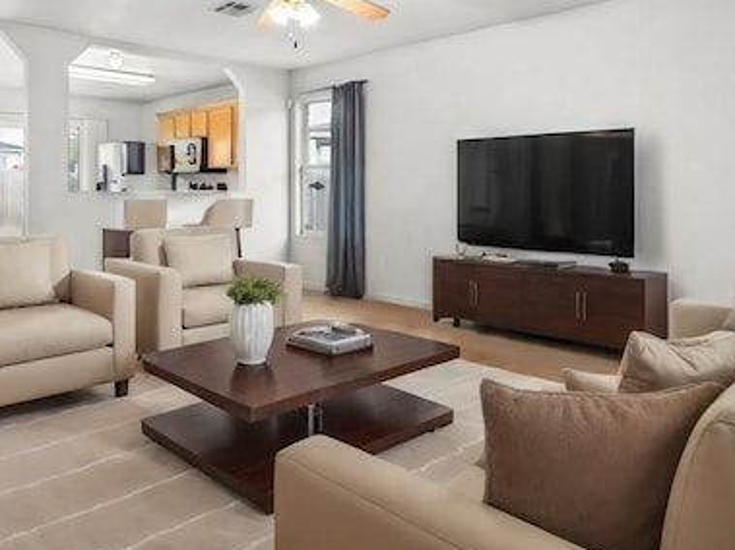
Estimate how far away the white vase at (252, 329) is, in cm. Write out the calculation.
Opposite edges: (252, 303), (252, 365)
Actual span ≈ 26.7 cm
Apparent span = 365 − 303 = 62 px
Focal length ≈ 650 px
Depth = focal length × actual span / apparent span = 650 × 26.7 / 62 = 279.9 cm
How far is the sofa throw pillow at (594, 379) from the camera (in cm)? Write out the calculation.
Opposite edges: (562, 379), (619, 383)
Actual span ≈ 16.3 cm
Apparent span = √((619 − 562)² + (383 − 379)²) = 57 px
Depth = focal length × actual span / apparent span = 650 × 16.3 / 57 = 185.9 cm
